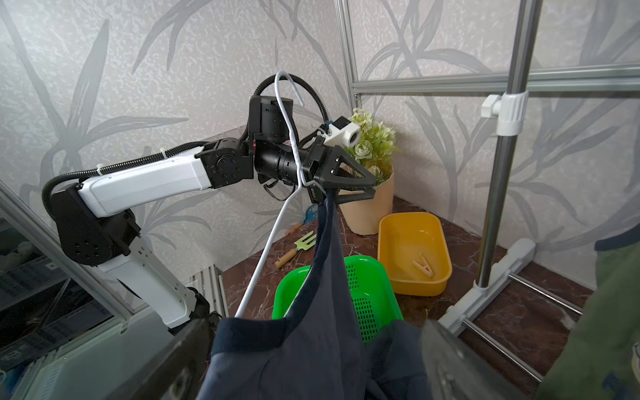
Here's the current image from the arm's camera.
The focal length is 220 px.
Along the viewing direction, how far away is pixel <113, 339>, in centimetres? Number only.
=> 69.0
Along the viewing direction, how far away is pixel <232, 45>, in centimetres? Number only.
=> 64.9
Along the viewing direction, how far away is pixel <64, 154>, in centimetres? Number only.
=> 56.6
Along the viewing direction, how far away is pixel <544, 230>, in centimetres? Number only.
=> 51.9
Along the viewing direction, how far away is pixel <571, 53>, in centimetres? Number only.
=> 37.6
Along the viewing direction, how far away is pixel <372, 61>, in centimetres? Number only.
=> 73.8
